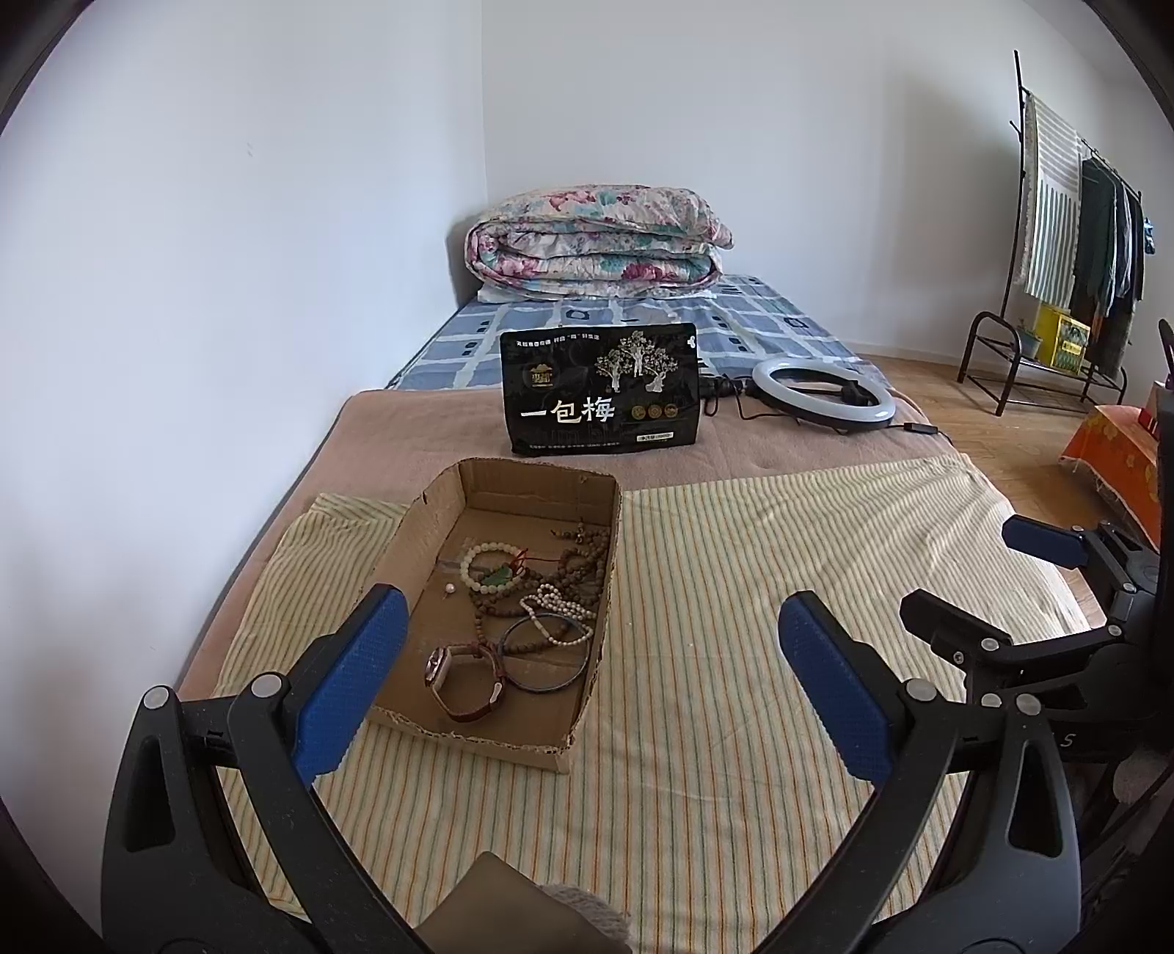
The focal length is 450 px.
Prompt: please estimate depth for the folded floral quilt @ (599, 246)
In centimeters, please.
Response: 115.2

Prompt: please estimate depth for the black snack bag
In centimeters, please.
Response: 54.0

Prompt: please estimate depth for the wristwatch
In centimeters, please.
Response: 30.0

Prompt: please estimate depth for the striped cloth
In centimeters, please.
Response: 37.3

Prompt: From end to end, how long is the black snack bag? In centimeters, please.
Response: 23.7

Prompt: Looking at the picture, what's the actual width of the black snack bag? In centimeters, please.
Response: 15.3

